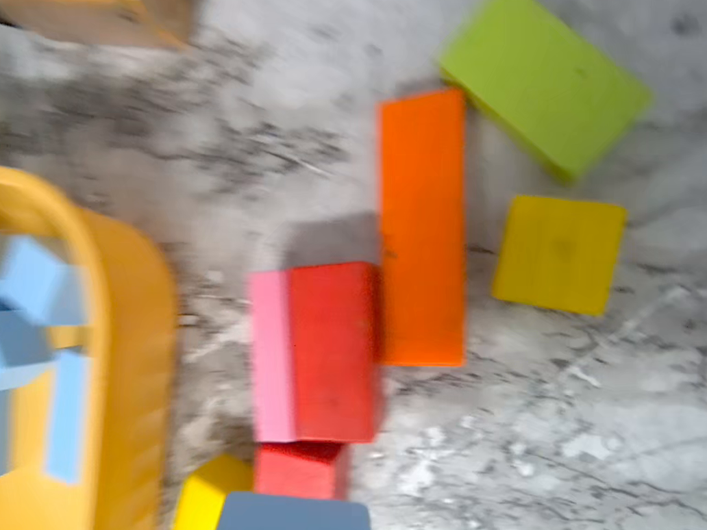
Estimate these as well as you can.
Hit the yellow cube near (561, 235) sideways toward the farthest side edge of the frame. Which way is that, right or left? left
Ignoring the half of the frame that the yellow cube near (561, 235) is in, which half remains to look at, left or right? left
